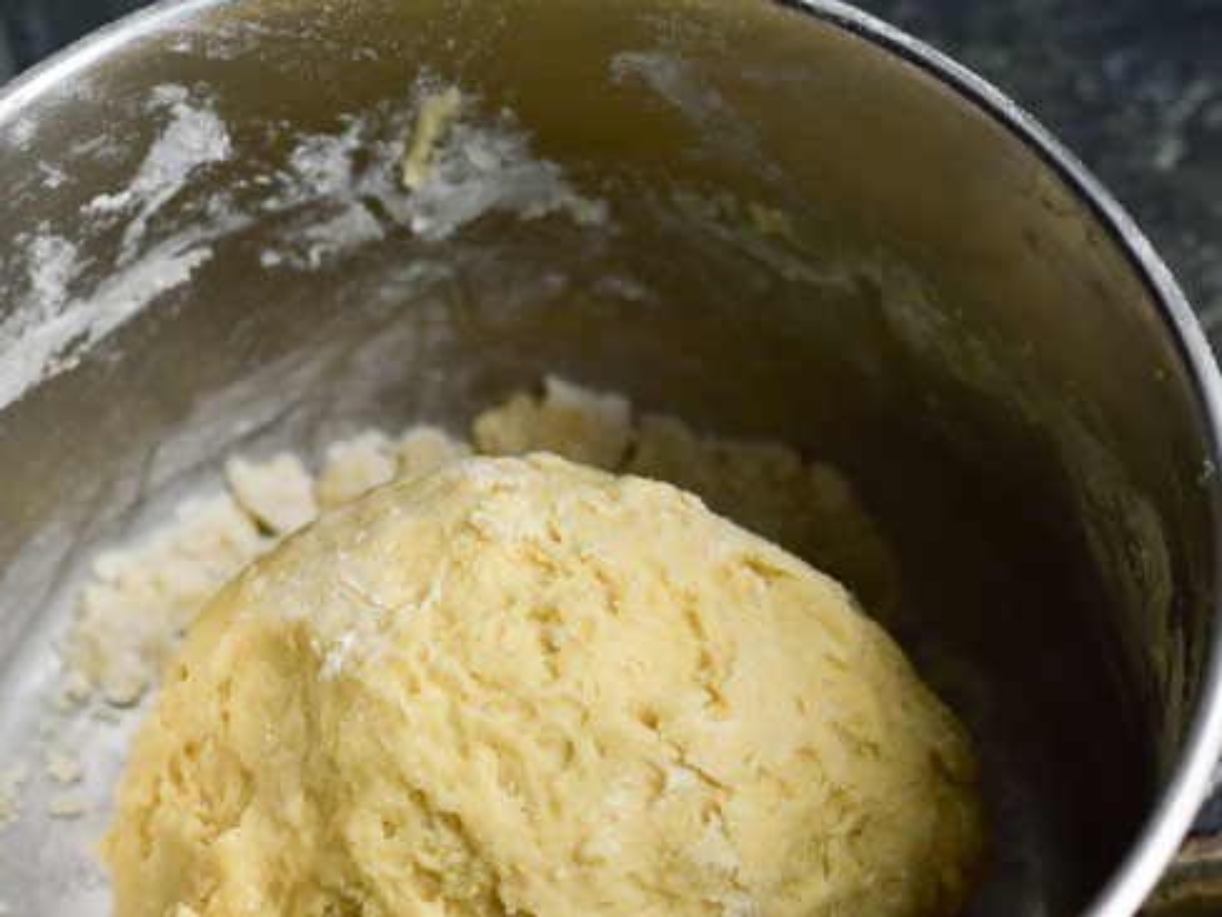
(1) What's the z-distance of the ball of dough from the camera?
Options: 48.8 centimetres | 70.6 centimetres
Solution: 48.8 centimetres
